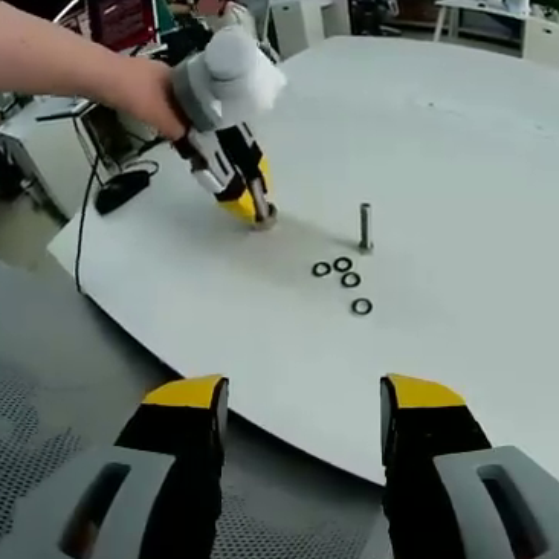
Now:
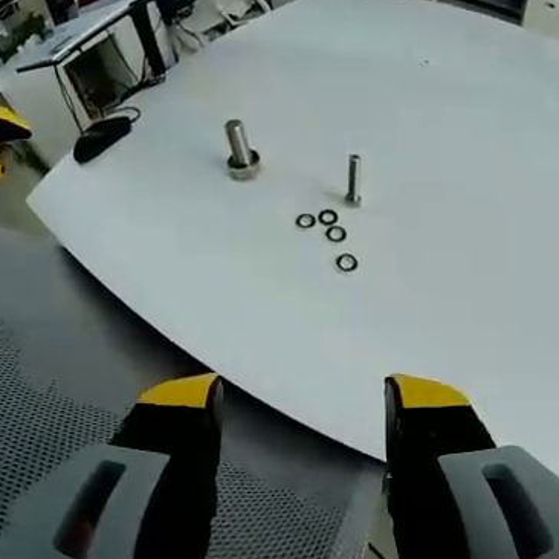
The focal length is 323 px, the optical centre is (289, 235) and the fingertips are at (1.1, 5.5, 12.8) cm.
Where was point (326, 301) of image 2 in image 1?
[342, 344]
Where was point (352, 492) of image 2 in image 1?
[370, 528]
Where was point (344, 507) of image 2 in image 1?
[362, 542]
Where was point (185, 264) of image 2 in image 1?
[206, 313]
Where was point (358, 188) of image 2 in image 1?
[370, 235]
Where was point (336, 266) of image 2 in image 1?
[351, 310]
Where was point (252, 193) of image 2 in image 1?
[270, 244]
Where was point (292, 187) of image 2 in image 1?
[308, 237]
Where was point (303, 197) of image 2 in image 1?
[318, 247]
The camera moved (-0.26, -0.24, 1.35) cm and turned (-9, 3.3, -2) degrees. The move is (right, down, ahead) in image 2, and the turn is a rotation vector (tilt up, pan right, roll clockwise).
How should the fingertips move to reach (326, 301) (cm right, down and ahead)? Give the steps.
Match in image 1: (342, 344)
Lens distortion: too large to triangulate
Depth by eye: about 26.2 cm
Right of the camera = (x - centre x) * depth / focal length = (326 - 289) * 26.2 / 323 = 3.0 cm
Down from the camera = (y - centre y) * depth / focal length = (301 - 235) * 26.2 / 323 = 5.4 cm
Offset = (right, down, depth) - fingertips = (3.0, 5.4, 26.2) - (1.1, 5.5, 12.8) = (1.9, -0.1, 13.4) cm
Would the fingertips close on that exact spot? no
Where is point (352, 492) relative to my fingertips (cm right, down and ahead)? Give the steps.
Match in image 1: (370, 528)
Lens distortion: too large to triangulate
Depth by eye: about 16.6 cm
Right of the camera: about 4.3 cm
Down from the camera: about 17.7 cm
Offset = (right, down, depth) - fingertips = (4.3, 17.7, 16.6) - (1.1, 5.5, 12.8) = (3.2, 12.2, 3.8) cm
Would the fingertips close on that exact spot? no
